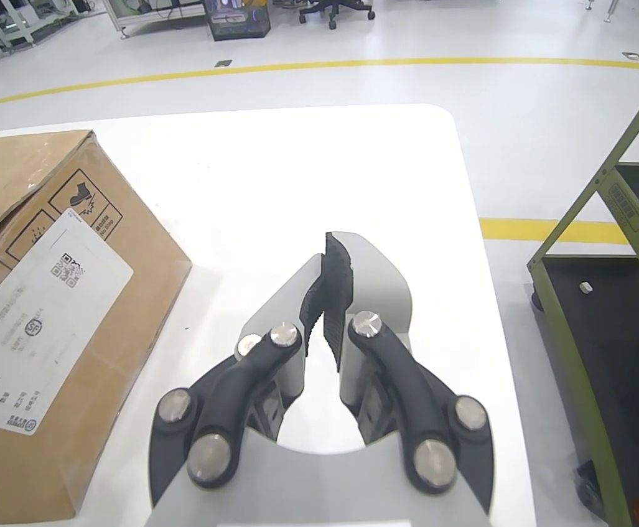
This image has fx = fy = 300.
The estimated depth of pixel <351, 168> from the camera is 0.40 metres.
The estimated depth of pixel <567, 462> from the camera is 0.66 metres.
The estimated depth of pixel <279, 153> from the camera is 0.44 metres.
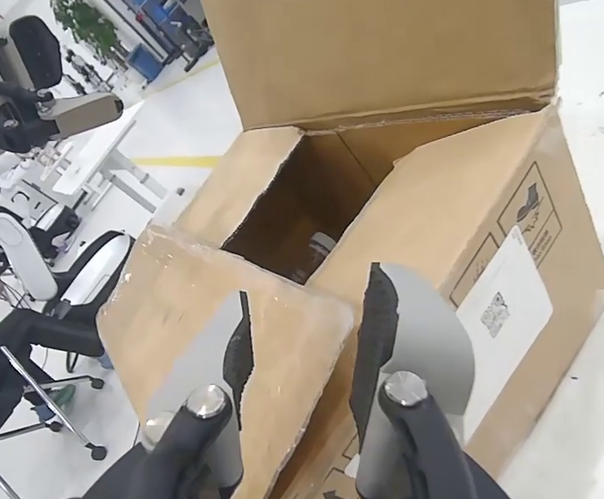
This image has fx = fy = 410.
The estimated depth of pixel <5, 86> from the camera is 0.29 metres.
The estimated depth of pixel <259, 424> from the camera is 0.16 metres.
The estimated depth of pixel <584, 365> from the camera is 0.24 metres.
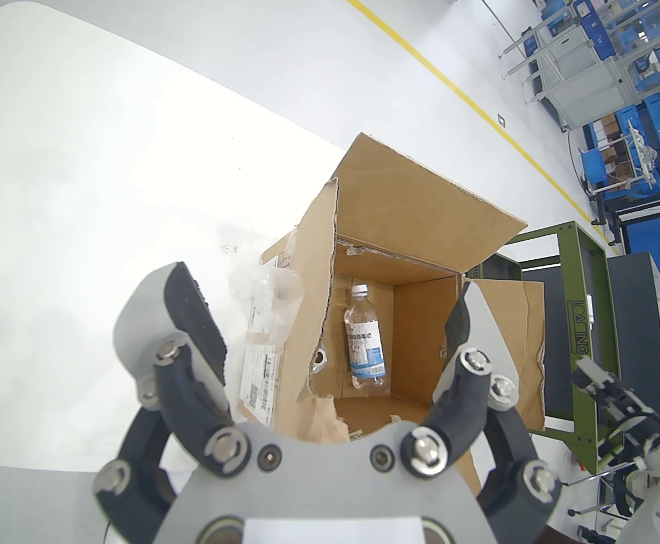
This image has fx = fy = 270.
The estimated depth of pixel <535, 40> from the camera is 2.69 metres.
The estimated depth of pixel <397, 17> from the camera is 1.87 metres.
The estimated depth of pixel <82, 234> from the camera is 0.32 metres.
